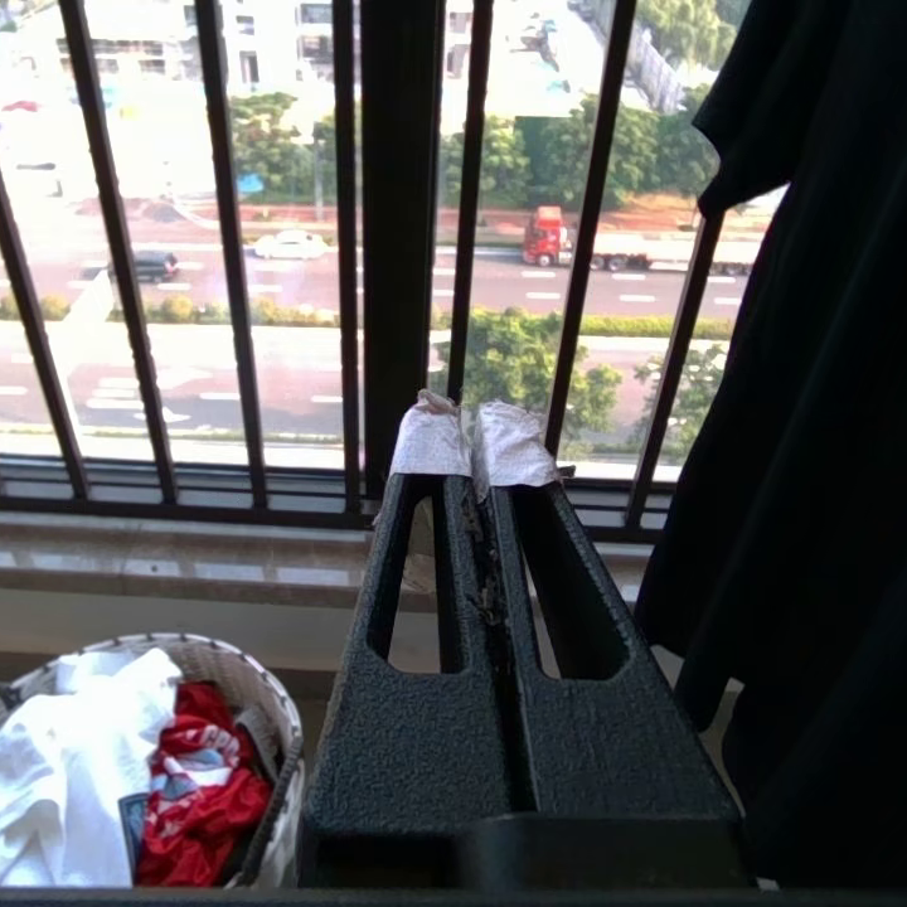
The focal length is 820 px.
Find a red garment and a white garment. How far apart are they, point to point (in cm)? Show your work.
Red garment: pixel (207, 801), depth ≈ 82.7 cm
White garment: pixel (61, 764), depth ≈ 80.3 cm
Gap across the image ≈ 14.7 cm
Depth gap = 82.7 − 80.3 = 2.4 cm
Total distance = √(gap across the image² + depth gap²) = √(14.7² + 2.4²) = 14.9 cm
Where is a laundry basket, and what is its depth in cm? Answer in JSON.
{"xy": [212, 663], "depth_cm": 100.3}
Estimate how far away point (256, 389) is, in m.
1.051
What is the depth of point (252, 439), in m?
1.092
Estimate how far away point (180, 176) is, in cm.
92.4
